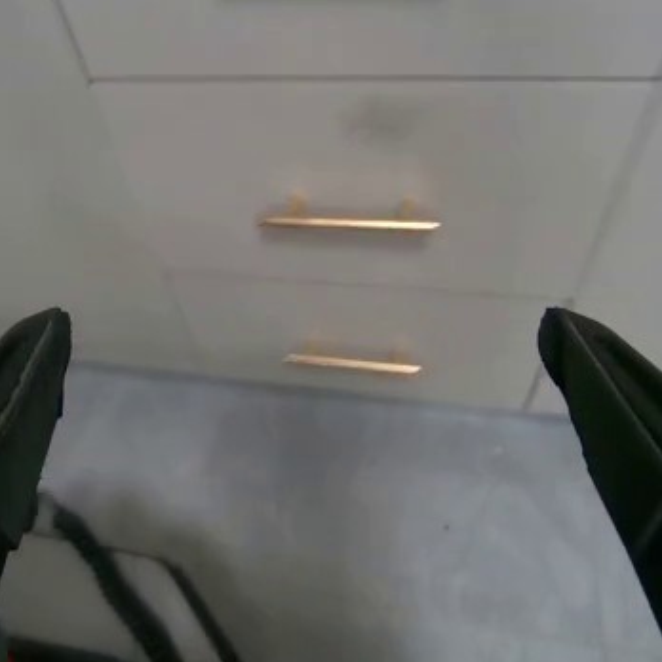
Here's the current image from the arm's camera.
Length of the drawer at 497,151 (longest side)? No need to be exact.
Roughly 16 inches.

